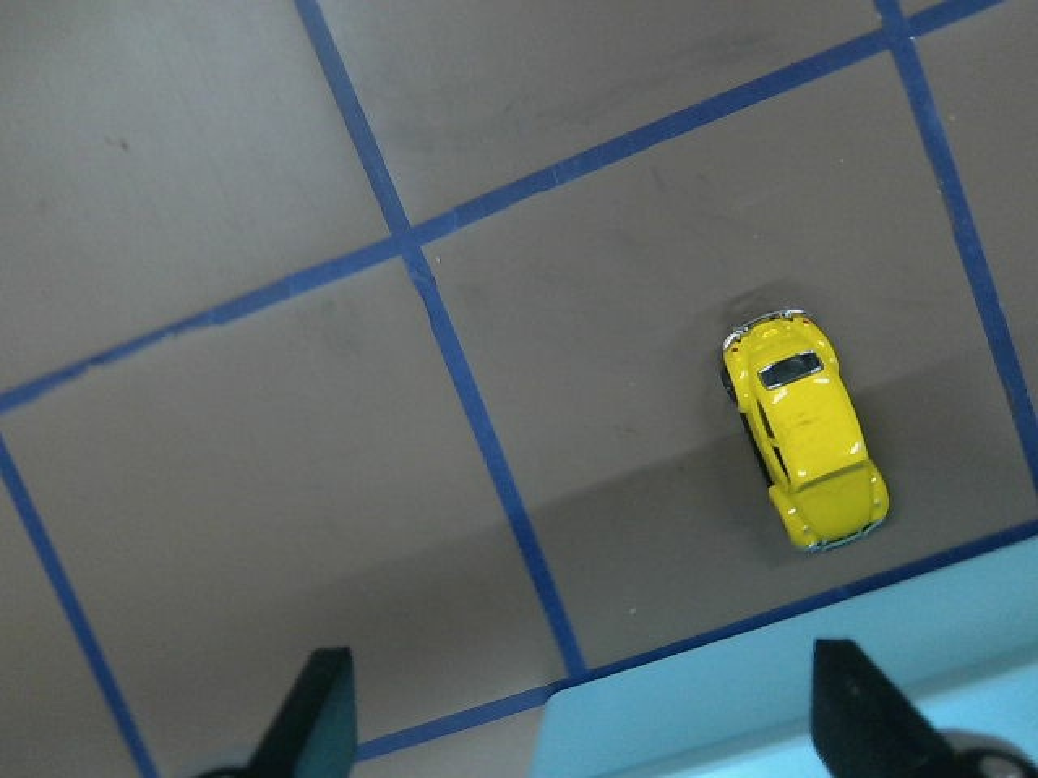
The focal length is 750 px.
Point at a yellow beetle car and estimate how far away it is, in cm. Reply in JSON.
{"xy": [780, 368], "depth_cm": 33.1}
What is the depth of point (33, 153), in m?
0.37
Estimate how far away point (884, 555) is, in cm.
36.5
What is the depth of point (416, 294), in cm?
36.3
